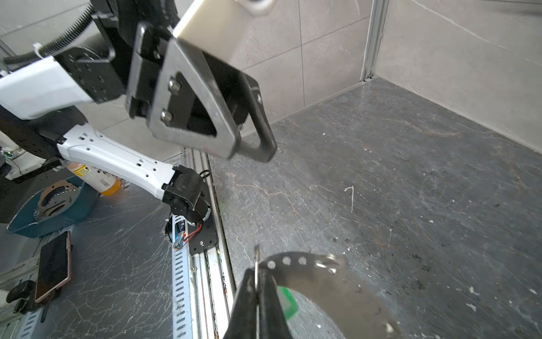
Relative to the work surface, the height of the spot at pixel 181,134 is 348 mm.
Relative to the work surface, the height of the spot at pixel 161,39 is 391 mm.
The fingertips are 314 mm off the work surface.
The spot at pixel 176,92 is 368 mm above the work surface.
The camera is 415 mm above the work surface.
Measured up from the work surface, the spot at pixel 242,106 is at 335 mm.
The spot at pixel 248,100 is 341 mm above the work surface.
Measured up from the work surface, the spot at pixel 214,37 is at 383 mm.
